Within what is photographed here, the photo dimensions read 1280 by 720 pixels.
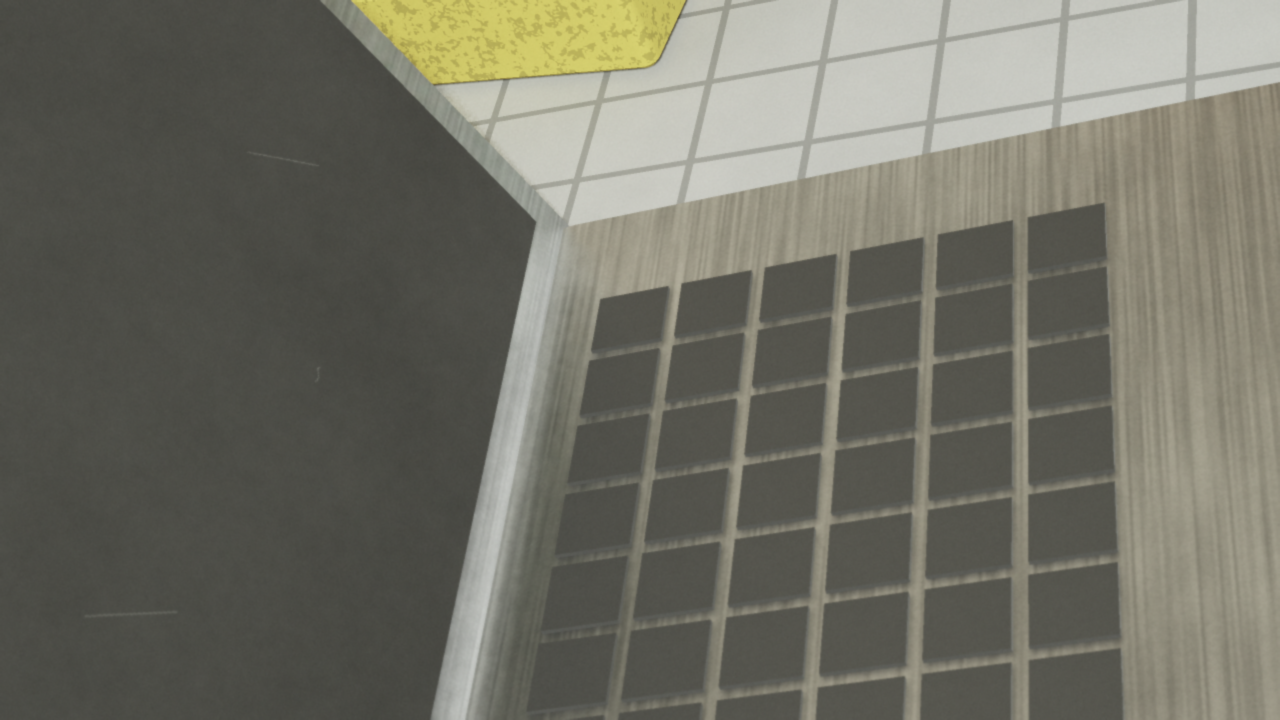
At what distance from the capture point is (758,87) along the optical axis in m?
0.572

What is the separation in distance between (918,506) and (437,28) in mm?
224

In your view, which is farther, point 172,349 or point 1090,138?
point 1090,138

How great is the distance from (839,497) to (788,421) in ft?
0.083

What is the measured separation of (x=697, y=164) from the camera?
56.0 cm

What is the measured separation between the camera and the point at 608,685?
43.7cm

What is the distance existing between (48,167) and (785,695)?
15.9 cm

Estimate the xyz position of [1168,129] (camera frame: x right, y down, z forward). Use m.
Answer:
(0.110, -0.048, 0.491)

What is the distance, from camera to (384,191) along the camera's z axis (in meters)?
0.486

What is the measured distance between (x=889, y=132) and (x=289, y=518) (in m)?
0.187

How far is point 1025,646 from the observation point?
0.410 m

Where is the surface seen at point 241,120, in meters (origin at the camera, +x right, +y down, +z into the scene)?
(-0.077, -0.046, 0.456)

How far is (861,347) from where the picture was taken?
0.476 m

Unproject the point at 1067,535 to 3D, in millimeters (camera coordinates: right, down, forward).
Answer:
(77, 31, 423)

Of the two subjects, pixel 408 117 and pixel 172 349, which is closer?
pixel 172 349

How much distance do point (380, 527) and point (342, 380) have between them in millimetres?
30

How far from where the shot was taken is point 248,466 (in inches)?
16.54

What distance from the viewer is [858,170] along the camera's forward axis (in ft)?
1.697

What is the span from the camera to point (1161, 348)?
0.448 metres

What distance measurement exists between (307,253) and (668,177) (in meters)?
0.127

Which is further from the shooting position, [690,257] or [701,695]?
[690,257]
